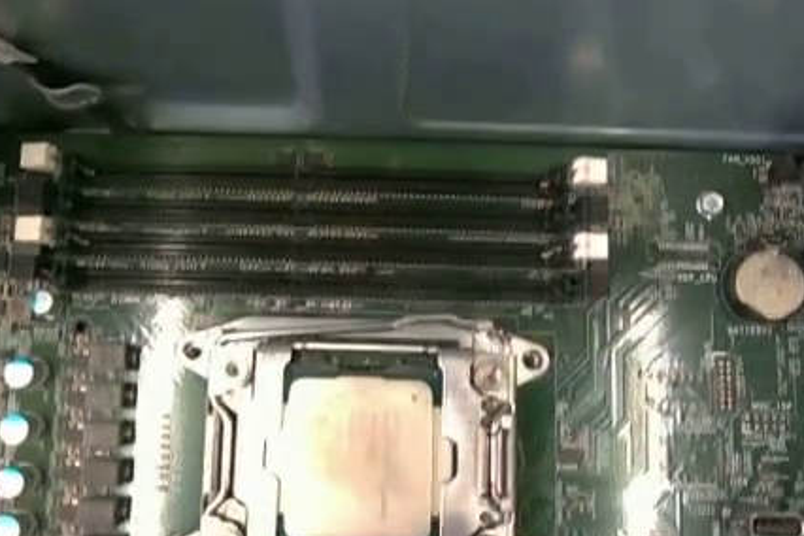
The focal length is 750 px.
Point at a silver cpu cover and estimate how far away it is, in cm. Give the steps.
Pixel: (353, 459)
Endpoints: (204, 460), (514, 460)
Apparent size = 514 − 204 = 310 px
Actual size ≈ 8.3 cm
Depth = focal length × actual size / apparent size = 750 × 8.3 / 310 = 20.1 cm
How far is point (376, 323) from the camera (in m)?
0.208
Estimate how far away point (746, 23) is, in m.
0.152
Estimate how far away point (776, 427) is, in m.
0.208
